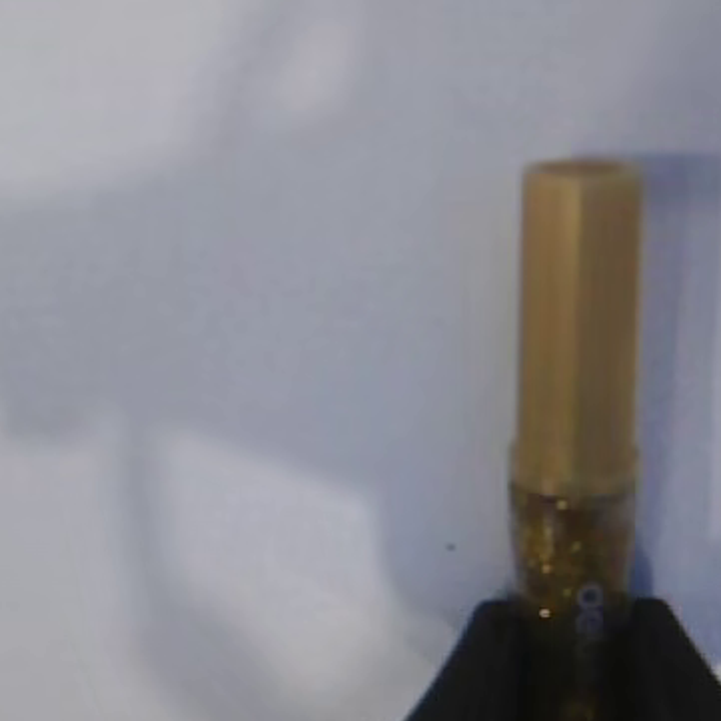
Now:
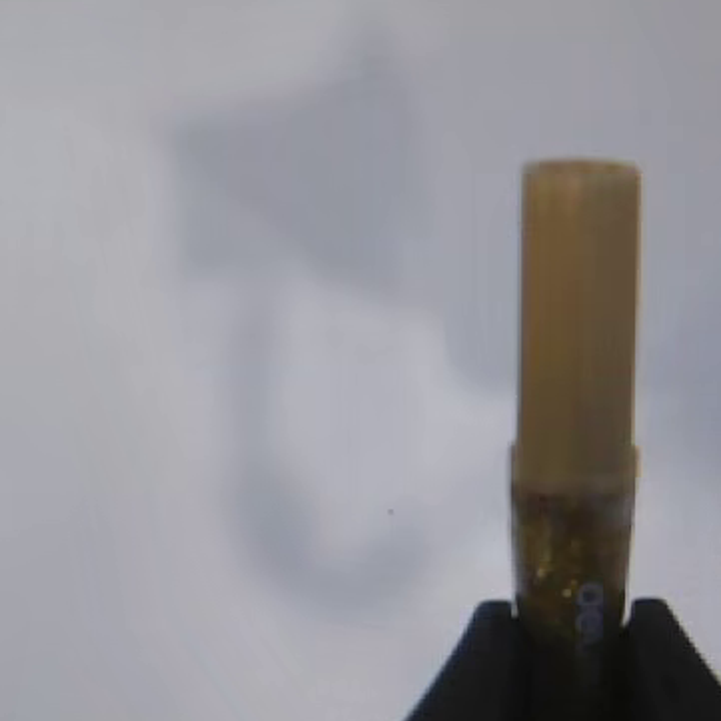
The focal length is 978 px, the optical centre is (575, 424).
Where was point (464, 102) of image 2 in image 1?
out of view
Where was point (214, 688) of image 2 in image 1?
out of view
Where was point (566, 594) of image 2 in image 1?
moved
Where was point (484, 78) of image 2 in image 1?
out of view
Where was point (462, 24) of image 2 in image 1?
out of view
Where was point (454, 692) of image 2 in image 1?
on the gripper
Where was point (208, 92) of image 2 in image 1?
out of view
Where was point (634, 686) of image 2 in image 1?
on the gripper
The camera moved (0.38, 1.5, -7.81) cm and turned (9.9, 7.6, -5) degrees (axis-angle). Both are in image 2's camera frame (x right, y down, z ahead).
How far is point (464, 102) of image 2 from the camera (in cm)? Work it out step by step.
In image 1: out of view, so can't triangulate
Depth by eye ~ 17.2 cm
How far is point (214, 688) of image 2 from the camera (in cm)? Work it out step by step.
In image 1: out of view, so can't triangulate
Depth by eye ~ 20.0 cm
